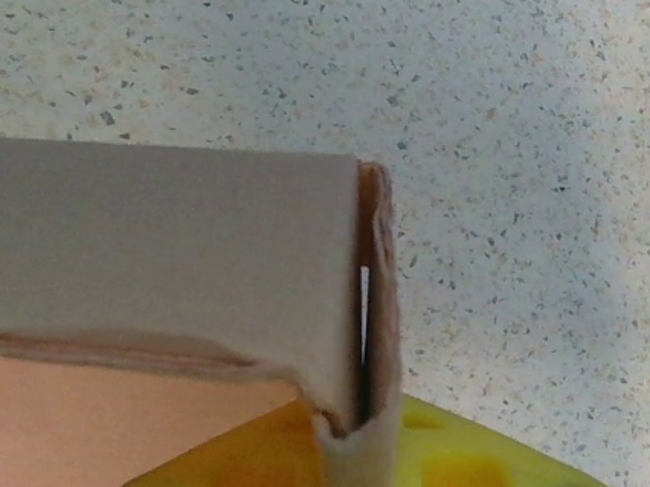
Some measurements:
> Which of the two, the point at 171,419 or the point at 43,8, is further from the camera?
point at 43,8
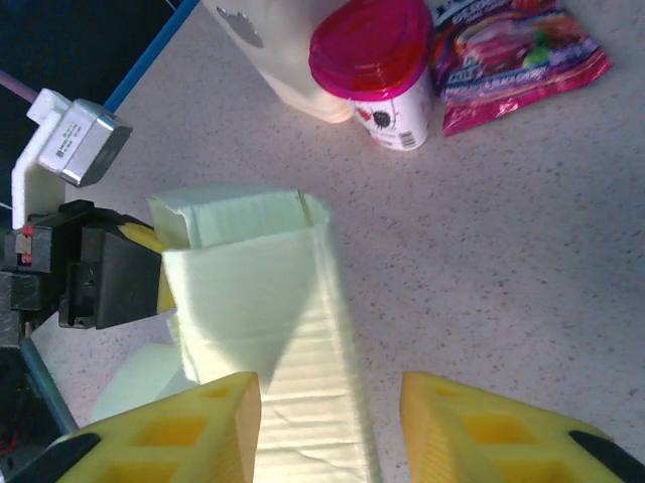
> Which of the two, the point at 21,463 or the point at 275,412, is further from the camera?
point at 21,463
